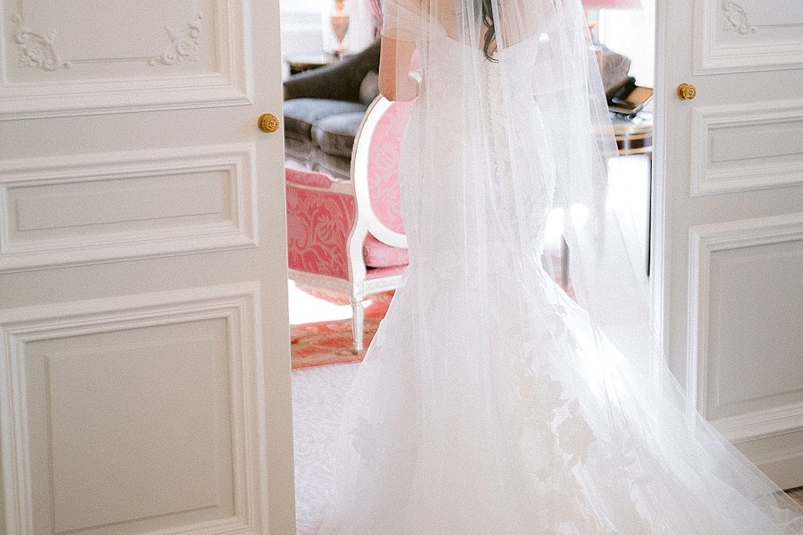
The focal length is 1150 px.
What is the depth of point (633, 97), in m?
4.875
